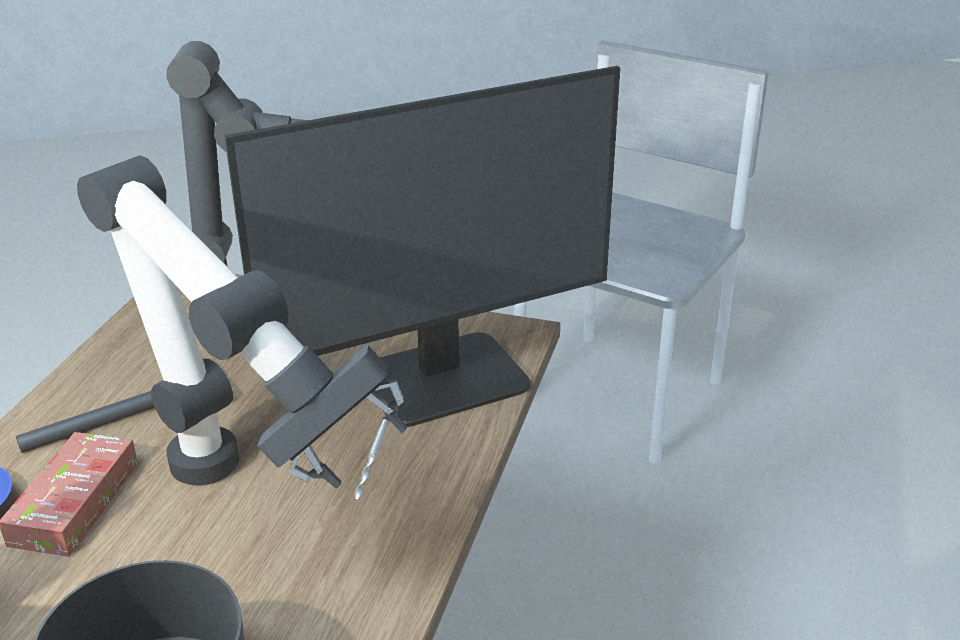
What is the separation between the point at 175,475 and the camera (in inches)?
55.76

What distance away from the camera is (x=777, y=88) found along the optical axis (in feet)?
15.45

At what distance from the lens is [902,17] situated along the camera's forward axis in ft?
15.90

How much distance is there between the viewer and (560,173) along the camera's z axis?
151.6 cm

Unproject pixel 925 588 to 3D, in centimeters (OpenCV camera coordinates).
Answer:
(92.4, 55.7, 224.9)

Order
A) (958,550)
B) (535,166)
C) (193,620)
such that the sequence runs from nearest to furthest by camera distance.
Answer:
(193,620)
(535,166)
(958,550)

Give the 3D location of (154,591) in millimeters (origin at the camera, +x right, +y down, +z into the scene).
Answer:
(-348, 291, 1160)

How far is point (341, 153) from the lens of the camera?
1353 mm

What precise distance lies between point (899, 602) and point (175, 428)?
1566 millimetres

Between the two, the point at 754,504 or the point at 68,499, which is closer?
the point at 68,499

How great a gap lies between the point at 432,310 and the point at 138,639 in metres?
0.59

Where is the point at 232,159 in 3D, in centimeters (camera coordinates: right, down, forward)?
(-29.6, -19.2, 129.4)

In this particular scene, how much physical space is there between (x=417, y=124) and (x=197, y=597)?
2.064 ft

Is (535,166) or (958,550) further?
(958,550)

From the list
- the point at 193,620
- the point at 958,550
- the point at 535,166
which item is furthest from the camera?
the point at 958,550

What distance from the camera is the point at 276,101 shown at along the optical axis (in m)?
4.42

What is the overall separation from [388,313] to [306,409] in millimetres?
393

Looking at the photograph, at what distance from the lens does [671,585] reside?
2261 millimetres

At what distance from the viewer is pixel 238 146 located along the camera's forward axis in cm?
128.9

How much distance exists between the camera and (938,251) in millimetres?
3466

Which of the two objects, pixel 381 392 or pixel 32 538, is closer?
pixel 32 538

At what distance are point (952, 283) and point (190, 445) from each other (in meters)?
2.63

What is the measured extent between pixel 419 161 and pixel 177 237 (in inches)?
14.02
